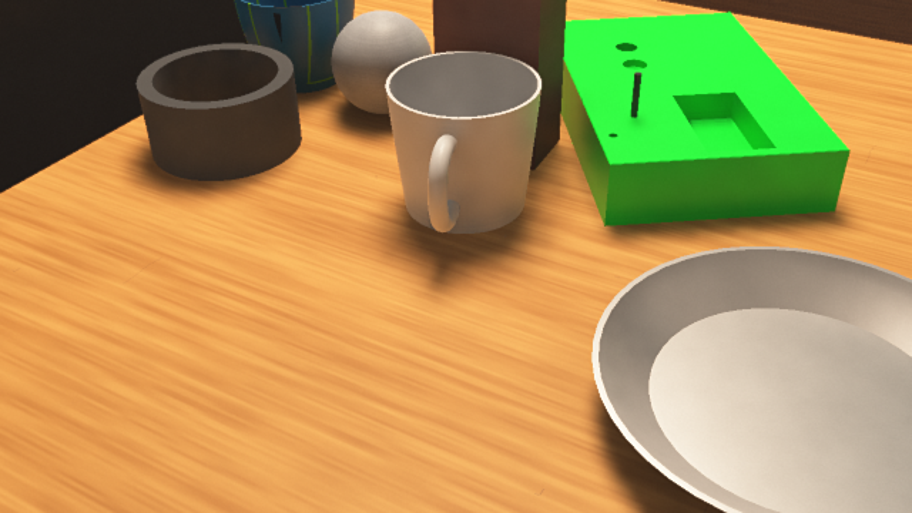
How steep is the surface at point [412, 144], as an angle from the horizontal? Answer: 85°
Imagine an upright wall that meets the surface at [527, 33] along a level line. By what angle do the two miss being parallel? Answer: 0°
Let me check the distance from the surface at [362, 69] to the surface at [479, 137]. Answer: 148 mm
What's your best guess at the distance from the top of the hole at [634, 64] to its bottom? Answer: 5 mm
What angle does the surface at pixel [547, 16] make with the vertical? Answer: 0°
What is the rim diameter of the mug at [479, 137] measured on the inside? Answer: 79 mm
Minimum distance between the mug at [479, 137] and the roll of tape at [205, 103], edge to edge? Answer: 81 mm
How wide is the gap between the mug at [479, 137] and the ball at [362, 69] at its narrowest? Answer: 58 mm
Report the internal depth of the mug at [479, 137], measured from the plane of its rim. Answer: 71 mm
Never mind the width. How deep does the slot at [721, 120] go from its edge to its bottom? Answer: 17 mm
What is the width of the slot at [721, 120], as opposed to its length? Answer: 38 mm
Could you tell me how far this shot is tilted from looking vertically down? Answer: 55°
